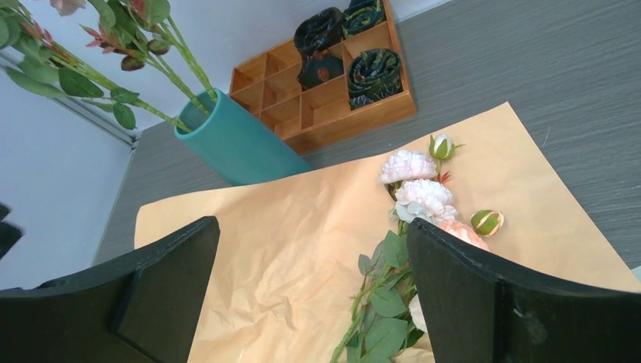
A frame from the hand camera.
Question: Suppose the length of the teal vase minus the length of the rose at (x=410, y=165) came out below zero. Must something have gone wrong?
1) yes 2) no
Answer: 1)

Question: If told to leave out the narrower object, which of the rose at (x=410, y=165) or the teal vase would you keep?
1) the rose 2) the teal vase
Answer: 2)

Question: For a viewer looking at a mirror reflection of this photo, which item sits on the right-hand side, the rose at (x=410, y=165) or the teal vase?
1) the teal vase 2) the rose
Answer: 1)

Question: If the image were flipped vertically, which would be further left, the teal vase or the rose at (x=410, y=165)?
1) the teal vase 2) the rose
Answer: 1)

